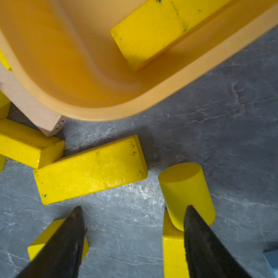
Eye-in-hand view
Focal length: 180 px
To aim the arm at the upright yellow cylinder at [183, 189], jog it 3 centimeters right and 0 centimeters up.
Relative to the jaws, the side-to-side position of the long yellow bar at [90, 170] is 3 centimeters left.
